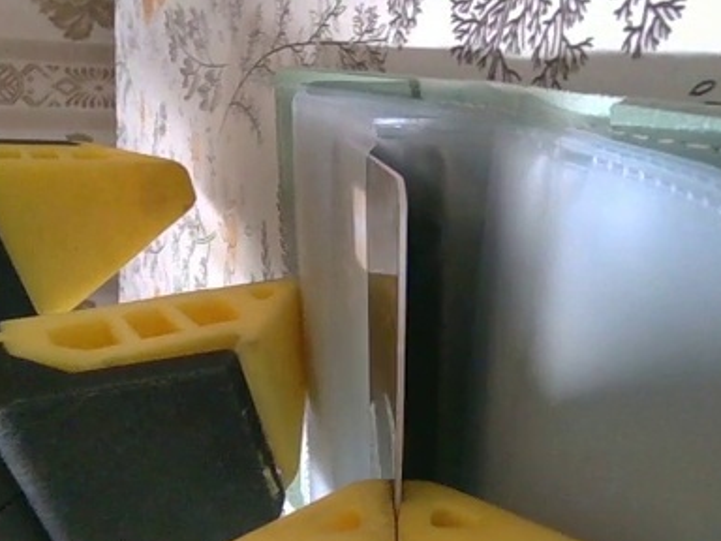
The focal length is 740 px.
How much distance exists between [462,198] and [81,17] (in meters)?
0.534

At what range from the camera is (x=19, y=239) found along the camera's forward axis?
0.209 metres

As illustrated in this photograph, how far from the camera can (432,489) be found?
0.088m

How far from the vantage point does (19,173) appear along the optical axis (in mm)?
203

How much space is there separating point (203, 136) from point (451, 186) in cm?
18.2

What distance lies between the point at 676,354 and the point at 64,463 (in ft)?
0.284

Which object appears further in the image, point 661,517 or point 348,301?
point 348,301

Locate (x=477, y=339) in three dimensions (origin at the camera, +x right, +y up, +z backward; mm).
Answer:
(17, -10, -105)

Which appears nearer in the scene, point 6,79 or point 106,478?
point 106,478

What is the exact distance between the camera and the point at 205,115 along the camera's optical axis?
26.4 centimetres

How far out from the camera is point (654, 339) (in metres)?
0.073

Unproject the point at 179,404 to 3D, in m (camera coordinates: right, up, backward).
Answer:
(-0.028, -0.021, -0.118)

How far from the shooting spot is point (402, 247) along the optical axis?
108 millimetres

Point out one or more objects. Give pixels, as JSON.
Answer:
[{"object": "credit card", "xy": [385, 297]}]

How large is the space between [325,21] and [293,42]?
0.021 meters

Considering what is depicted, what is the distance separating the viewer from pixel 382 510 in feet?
0.270

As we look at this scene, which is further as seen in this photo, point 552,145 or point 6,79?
point 6,79

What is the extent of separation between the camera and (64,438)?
0.109 metres
